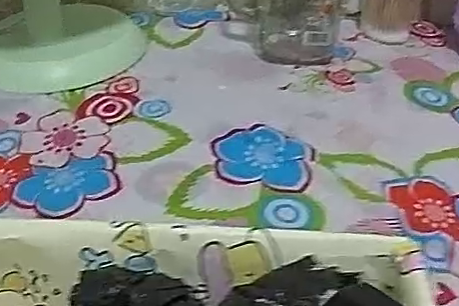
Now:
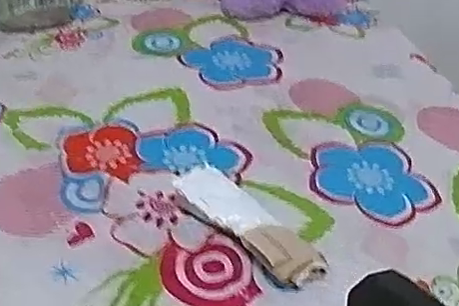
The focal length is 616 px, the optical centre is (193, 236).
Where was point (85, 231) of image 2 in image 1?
[446, 291]
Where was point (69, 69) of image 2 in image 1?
[356, 113]
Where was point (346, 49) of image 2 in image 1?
out of view
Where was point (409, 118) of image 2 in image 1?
out of view
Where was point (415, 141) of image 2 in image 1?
out of view
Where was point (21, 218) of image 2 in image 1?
hidden
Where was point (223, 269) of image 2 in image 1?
out of view
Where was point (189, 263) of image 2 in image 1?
out of view
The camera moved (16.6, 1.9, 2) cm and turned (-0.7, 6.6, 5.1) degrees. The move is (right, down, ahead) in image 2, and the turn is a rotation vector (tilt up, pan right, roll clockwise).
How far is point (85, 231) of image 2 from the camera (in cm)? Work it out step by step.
In image 1: (446, 291)
Lens distortion: too large to triangulate
Estimated depth: about 32.6 cm
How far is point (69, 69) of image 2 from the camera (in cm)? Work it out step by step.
In image 1: (356, 113)
Lens distortion: too large to triangulate
Estimated depth: about 47.3 cm
